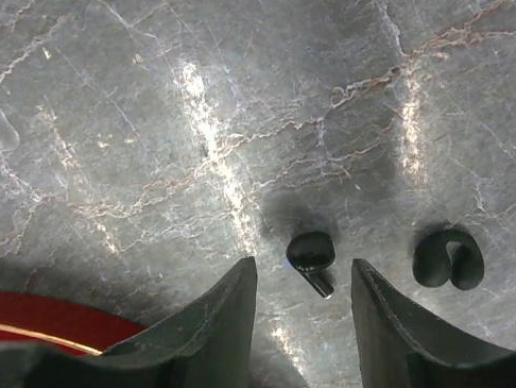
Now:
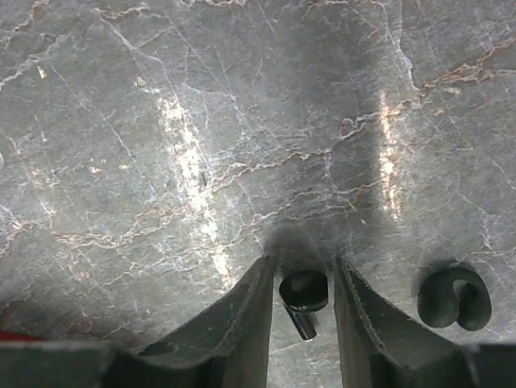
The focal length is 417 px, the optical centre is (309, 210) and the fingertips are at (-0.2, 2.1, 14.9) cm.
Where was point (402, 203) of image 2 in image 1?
[395, 168]
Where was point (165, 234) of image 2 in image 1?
[171, 203]
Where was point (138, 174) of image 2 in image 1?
[143, 148]
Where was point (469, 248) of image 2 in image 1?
[463, 210]
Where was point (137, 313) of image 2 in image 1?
[151, 277]
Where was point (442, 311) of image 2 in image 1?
[435, 271]
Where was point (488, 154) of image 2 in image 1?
[479, 118]
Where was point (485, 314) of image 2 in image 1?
[478, 273]
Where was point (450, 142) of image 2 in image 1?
[440, 107]
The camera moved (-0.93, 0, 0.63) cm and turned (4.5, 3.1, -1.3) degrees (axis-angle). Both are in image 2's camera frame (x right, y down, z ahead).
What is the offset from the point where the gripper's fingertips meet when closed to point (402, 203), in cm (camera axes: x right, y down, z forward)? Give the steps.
Same point in image 1: (395, 168)
Lens distortion: small
Without the rotation = (395, 168) rotated by (-4.5, -3.1, 1.3) degrees = (372, 203)
Parallax in x = 372 - 402 = -30 px
Pixels from centre = 372 - 309 = 63 px
Depth = (focal length * move right - pixels from centre * move ahead) / parallax = (417 * (-0.93) - 63 * 0.63) / (-30) = (-387.81 - 39.69) / (-30) = -427.5 / (-30) = 14.2 cm
Right of the camera = (x - centre x) * depth / focal length = (402 - 309) * 14.2 / 417 = 3.2 cm
Down from the camera = (y - centre y) * depth / focal length = (203 - 210) * 14.2 / 417 = -0.2 cm
Offset = (right, down, depth) - fingertips = (3.2, -0.2, 14.2) - (-0.2, 2.1, 14.9) = (3.4, -2.3, -0.7) cm
Would closing now pinch that exact spot? no
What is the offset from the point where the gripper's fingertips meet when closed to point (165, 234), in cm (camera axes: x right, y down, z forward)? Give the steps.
Same point in image 1: (171, 203)
Lens distortion: small
Without the rotation = (171, 203) rotated by (-4.5, -3.1, 1.3) degrees = (145, 233)
Parallax in x = 145 - 165 = -20 px
Pixels from centre = 145 - 309 = -164 px
Depth = (focal length * move right - pixels from centre * move ahead) / parallax = (417 * (-0.93) - (-164) * 0.63) / (-20) = (-387.81 - (-103.32)) / (-20) = -284.49 / (-20) = 14.2 cm
Right of the camera = (x - centre x) * depth / focal length = (165 - 309) * 14.2 / 417 = -4.9 cm
Down from the camera = (y - centre y) * depth / focal length = (234 - 210) * 14.2 / 417 = 0.8 cm
Offset = (right, down, depth) - fingertips = (-4.9, 0.8, 14.2) - (-0.2, 2.1, 14.9) = (-4.7, -1.3, -0.7) cm
Would closing now pinch that exact spot? maybe
